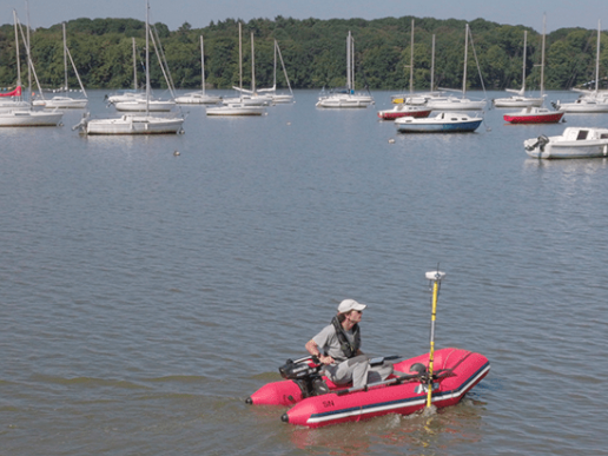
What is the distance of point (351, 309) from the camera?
49.2 ft

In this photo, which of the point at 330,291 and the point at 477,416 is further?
the point at 330,291

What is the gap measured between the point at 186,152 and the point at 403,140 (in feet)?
63.6

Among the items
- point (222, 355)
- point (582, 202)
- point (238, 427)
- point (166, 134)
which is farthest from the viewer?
point (166, 134)

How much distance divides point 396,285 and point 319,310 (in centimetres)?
314

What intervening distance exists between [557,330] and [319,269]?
7761 mm

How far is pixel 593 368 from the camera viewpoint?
1810 cm

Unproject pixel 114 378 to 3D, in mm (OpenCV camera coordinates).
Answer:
(-3288, 2624, 16844)

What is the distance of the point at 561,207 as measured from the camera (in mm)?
39278

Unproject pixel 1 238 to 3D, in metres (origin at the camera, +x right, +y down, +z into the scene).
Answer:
(-9.57, 0.34, 30.67)

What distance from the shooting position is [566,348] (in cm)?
1931

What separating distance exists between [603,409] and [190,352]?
7.50 metres

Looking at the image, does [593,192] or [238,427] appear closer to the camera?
[238,427]

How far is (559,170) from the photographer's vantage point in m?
54.2

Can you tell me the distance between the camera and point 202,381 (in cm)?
1684

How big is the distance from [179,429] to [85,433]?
1.40 meters

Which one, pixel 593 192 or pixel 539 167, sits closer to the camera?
pixel 593 192

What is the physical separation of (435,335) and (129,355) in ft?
20.6

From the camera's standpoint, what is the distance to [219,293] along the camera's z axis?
76.6ft

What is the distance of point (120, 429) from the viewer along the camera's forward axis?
48.0 ft

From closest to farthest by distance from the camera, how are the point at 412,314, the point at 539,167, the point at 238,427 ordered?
the point at 238,427
the point at 412,314
the point at 539,167

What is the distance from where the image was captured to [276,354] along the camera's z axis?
18.6 m

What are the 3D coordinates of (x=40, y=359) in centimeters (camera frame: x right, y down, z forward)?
(-487, 244, 1790)
